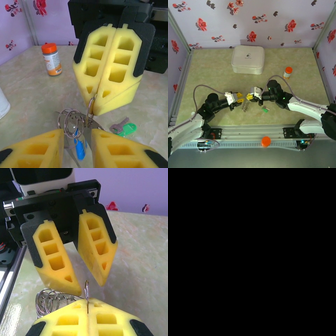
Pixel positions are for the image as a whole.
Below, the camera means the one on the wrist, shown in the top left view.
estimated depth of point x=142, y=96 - 14 in
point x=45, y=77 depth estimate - 20 in
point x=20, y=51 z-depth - 31 in
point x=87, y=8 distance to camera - 5 in
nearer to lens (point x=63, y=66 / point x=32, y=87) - point x=32, y=87
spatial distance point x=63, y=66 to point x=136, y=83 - 19 in
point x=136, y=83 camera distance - 4 in
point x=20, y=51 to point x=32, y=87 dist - 17 in
